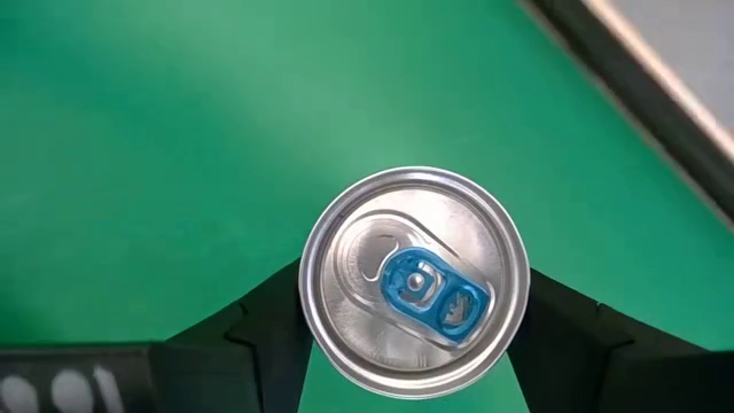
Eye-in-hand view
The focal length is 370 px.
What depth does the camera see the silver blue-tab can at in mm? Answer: 90 mm
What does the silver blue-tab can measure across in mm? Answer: 51 mm
